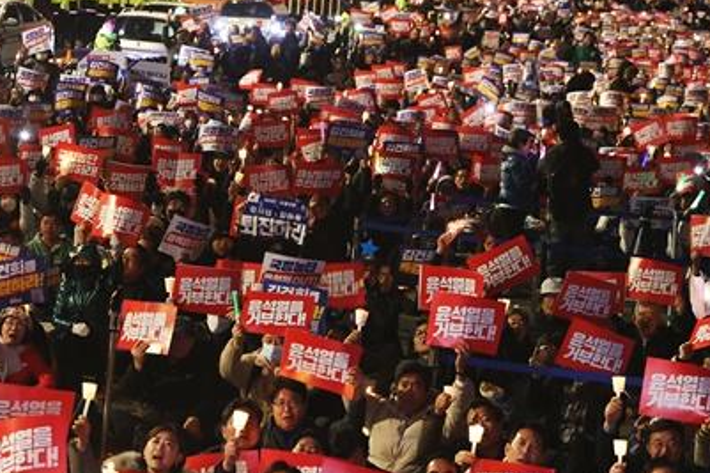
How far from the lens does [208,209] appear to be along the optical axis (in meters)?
15.6

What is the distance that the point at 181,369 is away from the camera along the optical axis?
1085cm

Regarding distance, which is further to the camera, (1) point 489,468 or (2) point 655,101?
(2) point 655,101

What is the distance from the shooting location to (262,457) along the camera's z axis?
8542 millimetres

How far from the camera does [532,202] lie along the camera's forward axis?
55.4 feet

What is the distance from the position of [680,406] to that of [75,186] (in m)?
7.41

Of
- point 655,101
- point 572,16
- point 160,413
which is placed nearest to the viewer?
point 160,413

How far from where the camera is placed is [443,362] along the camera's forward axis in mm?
11428

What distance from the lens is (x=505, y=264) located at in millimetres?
12010

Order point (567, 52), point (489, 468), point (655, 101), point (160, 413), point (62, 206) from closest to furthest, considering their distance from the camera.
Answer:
point (489, 468) → point (160, 413) → point (62, 206) → point (655, 101) → point (567, 52)

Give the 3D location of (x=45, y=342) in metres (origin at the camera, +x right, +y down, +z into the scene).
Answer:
(-1.63, 0.56, 10.87)

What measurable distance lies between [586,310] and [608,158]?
7216mm

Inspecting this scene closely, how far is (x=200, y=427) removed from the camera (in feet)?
33.0

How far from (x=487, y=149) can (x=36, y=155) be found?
484cm

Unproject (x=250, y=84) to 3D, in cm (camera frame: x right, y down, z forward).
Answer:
(-128, -187, 2535)

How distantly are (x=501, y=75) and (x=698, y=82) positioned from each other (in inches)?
149

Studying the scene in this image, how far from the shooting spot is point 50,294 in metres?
12.9

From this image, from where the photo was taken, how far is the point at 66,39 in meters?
39.3

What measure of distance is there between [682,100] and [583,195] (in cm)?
1152

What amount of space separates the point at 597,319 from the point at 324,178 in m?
5.21

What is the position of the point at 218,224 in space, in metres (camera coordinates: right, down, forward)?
(-1.04, -0.09, 15.82)

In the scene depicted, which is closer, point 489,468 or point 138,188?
point 489,468

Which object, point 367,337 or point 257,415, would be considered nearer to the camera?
point 257,415
